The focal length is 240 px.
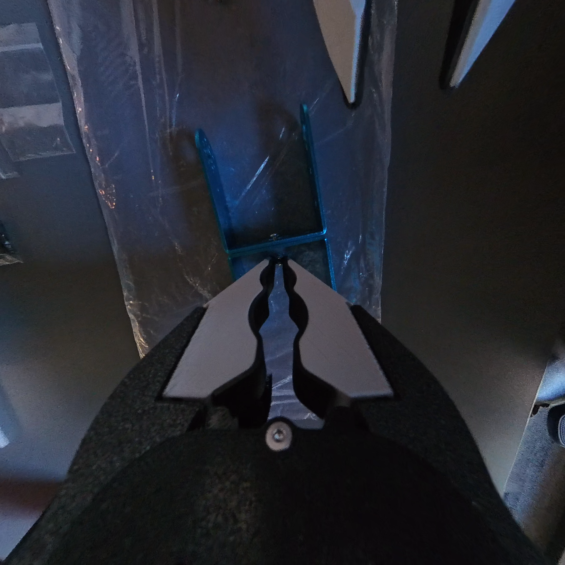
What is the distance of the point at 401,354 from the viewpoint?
0.075 meters

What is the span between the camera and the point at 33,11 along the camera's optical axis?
12.0cm

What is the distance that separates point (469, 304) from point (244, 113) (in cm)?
18.7

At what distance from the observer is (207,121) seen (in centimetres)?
13.3

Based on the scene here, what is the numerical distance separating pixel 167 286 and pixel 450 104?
19.9 centimetres

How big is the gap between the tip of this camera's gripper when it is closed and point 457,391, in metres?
0.169

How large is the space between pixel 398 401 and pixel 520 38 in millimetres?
188

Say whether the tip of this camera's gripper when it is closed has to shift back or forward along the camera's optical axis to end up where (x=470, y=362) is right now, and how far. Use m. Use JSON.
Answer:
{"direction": "forward", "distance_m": 0.022}

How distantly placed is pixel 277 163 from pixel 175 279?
10.0 centimetres

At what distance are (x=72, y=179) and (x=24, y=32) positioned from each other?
7.0 cm

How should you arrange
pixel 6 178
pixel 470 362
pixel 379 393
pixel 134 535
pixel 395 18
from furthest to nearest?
pixel 470 362 → pixel 6 178 → pixel 395 18 → pixel 379 393 → pixel 134 535

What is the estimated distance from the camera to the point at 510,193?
14.1 centimetres

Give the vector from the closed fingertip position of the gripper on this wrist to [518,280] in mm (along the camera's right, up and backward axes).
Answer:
(155, -13, -3)

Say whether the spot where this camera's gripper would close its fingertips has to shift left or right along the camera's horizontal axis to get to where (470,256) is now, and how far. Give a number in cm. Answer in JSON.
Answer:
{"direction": "right", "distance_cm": 12.1}

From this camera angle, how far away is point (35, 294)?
164 millimetres

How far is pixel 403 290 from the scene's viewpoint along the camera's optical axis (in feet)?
0.524

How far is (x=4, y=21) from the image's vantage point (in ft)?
0.397

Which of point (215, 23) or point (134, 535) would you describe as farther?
point (215, 23)

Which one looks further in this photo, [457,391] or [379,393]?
[457,391]

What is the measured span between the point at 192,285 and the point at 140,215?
5.3 centimetres

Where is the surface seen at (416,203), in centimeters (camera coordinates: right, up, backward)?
(8.1, 4.8, -14.4)

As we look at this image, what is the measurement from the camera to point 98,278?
161 millimetres

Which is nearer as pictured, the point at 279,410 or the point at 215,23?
the point at 215,23

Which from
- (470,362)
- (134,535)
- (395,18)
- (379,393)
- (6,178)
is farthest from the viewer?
(470,362)

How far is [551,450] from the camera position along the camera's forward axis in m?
1.154

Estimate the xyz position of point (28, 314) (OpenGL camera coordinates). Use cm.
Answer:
(-18.1, -2.3, -16.9)

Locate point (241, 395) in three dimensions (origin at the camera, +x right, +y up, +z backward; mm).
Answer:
(-12, -33, -69)
